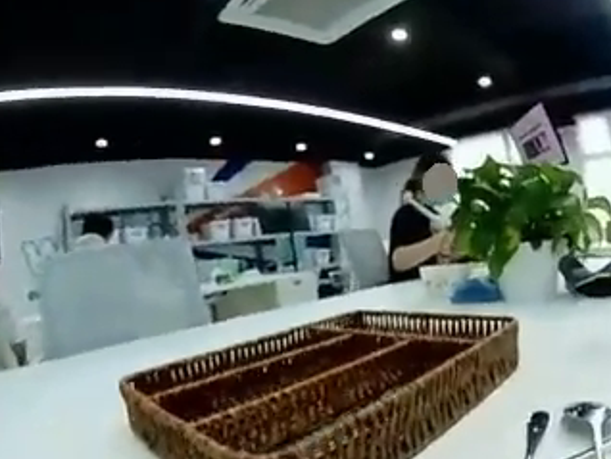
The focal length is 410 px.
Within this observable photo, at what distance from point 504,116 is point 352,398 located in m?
4.849

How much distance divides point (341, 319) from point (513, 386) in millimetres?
274

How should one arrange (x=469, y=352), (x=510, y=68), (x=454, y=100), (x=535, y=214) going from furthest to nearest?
(x=454, y=100) → (x=510, y=68) → (x=535, y=214) → (x=469, y=352)

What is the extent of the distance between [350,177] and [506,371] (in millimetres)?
5289

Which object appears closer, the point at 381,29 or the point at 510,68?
the point at 381,29

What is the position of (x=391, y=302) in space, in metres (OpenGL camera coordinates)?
(0.214, -0.181, -0.989)

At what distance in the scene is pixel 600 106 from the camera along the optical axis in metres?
3.686

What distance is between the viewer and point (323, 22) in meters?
2.442

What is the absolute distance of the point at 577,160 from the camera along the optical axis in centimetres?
394.0

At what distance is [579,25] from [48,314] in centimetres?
390.2

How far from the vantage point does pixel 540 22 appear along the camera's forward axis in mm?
2629

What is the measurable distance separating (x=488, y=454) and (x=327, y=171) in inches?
210.16

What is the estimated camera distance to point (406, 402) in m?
0.235

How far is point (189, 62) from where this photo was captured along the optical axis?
3162 mm

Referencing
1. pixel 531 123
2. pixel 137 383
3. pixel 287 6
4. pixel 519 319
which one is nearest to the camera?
pixel 137 383

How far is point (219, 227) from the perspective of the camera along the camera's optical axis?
4279mm

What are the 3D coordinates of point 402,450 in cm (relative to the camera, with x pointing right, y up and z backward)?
(6.1, -14.0, -22.6)

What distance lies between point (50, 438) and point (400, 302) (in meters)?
0.827

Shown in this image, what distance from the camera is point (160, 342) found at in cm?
81.0

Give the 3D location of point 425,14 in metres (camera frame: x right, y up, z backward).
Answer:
(0.867, 1.699, -2.728)

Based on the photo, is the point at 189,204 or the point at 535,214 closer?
the point at 535,214

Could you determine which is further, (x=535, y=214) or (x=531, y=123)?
(x=531, y=123)

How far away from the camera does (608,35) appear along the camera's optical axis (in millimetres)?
2576
